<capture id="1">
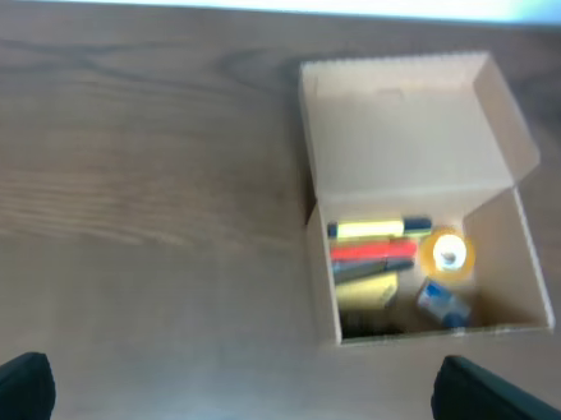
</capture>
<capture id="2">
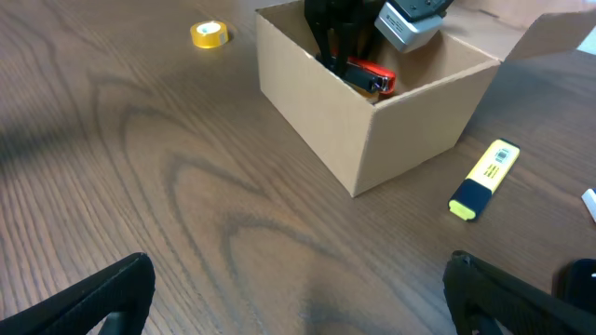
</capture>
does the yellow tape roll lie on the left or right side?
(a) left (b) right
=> a
